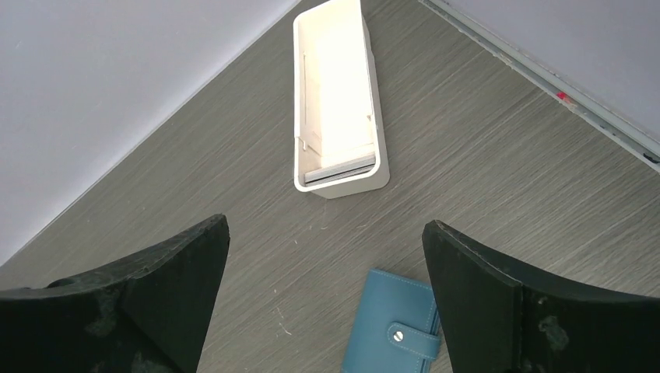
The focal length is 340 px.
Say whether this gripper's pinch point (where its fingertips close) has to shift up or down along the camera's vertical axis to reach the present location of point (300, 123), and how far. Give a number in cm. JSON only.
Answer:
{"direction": "up", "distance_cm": 9.2}

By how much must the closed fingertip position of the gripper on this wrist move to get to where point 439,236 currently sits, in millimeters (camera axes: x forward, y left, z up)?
(-21, -44, -2)

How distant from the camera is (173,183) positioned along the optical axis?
1.814 feet

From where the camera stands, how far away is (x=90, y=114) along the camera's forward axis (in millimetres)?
587

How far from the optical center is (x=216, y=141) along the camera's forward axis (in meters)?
0.543

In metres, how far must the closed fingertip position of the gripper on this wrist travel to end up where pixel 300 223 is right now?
0.274

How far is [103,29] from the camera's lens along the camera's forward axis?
0.503 meters

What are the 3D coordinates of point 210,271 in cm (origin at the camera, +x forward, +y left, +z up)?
(12.8, 4.6, -3.2)

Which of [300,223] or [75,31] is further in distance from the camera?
[75,31]

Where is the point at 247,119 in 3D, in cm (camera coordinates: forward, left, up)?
(53.1, 13.4, 10.8)

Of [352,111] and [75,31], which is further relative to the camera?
[75,31]

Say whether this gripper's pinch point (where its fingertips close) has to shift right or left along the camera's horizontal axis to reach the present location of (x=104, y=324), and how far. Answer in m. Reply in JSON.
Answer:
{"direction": "left", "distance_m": 0.043}

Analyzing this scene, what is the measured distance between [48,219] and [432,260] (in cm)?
82.3

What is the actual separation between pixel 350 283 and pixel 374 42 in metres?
0.331

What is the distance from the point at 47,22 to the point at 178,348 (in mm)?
579

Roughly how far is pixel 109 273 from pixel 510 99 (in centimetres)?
39.0

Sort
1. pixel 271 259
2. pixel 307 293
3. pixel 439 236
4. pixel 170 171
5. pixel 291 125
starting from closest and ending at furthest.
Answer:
1. pixel 439 236
2. pixel 307 293
3. pixel 271 259
4. pixel 291 125
5. pixel 170 171

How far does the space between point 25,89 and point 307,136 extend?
18.29 inches

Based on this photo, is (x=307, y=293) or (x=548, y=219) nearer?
(x=548, y=219)

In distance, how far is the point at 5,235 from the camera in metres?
0.680

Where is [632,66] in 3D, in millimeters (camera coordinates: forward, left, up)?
(267, -241, 97)

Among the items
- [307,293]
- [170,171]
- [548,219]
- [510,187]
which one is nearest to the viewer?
[548,219]

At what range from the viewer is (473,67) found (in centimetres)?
39.2

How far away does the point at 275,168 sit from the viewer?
0.469 meters

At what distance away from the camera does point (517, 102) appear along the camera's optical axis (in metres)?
0.356

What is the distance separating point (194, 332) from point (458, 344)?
8.8cm

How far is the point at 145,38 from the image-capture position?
53.9 cm
